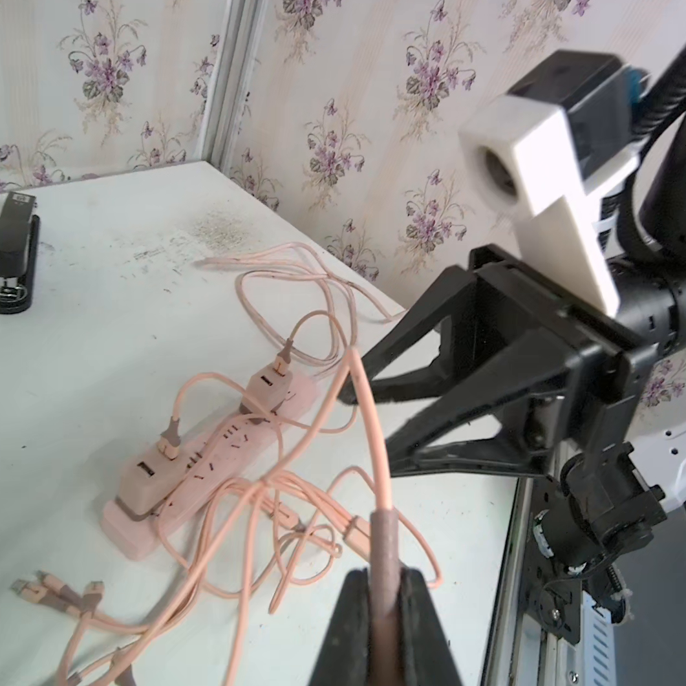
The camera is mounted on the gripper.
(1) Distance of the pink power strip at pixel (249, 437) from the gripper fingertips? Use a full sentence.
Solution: The Euclidean distance from the gripper fingertips to the pink power strip at pixel (249, 437) is 0.339 m.
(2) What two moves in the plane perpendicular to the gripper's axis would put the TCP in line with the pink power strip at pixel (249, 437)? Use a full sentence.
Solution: To line the gripper up with the pink power strip at pixel (249, 437) in its own frame, it should move 0.128 m to the left and 0.169 m down.
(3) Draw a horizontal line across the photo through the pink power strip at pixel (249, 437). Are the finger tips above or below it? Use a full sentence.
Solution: The finger tips appear below the pink power strip at pixel (249, 437) in the photo.
